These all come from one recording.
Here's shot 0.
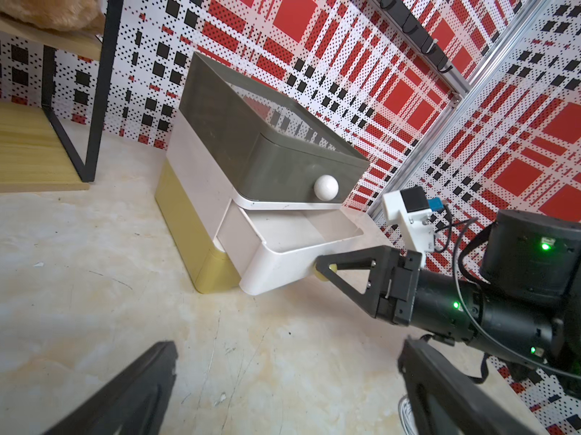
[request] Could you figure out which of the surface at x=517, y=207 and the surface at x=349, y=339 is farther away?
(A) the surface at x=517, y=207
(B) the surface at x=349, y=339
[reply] (A) the surface at x=517, y=207
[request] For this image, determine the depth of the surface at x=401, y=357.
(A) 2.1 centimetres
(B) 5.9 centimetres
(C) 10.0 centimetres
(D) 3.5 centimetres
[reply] (C) 10.0 centimetres
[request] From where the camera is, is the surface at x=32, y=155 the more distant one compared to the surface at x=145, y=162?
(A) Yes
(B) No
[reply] (B) No
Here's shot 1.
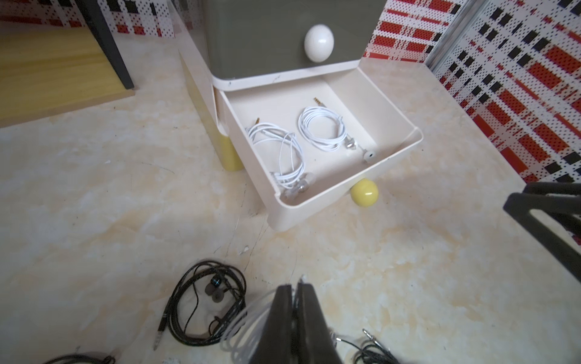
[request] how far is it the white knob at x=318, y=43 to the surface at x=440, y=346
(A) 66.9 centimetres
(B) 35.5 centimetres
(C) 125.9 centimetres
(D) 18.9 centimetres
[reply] (B) 35.5 centimetres
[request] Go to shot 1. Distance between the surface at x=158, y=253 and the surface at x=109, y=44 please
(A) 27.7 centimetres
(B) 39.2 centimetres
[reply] (A) 27.7 centimetres
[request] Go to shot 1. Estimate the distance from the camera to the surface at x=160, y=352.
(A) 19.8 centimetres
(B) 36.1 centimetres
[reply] (A) 19.8 centimetres
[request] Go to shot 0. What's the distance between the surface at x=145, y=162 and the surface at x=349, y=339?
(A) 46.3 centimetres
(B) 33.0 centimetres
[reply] (A) 46.3 centimetres
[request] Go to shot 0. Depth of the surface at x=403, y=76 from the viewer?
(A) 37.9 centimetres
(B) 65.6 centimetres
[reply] (B) 65.6 centimetres
